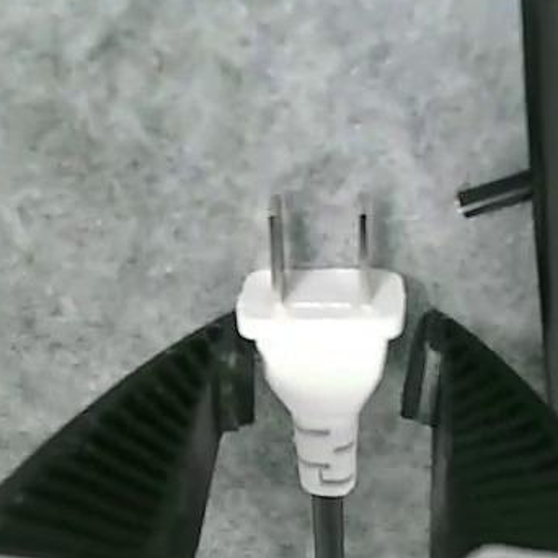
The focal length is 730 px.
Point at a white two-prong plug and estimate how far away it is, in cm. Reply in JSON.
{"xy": [320, 325], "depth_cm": 10.6}
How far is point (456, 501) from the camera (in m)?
0.09
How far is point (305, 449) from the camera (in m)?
0.12
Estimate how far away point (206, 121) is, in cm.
10.4
